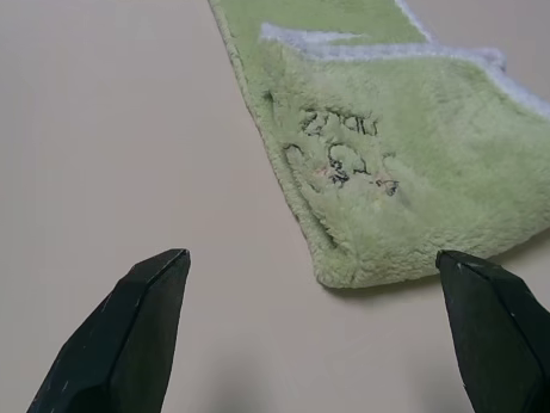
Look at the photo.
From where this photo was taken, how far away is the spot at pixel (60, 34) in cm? Roughly 27 centimetres.
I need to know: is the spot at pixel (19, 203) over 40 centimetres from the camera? no
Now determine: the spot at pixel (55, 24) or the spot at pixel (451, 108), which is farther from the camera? The farther one is the spot at pixel (55, 24).
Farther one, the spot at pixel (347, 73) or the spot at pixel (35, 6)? Looks like the spot at pixel (35, 6).
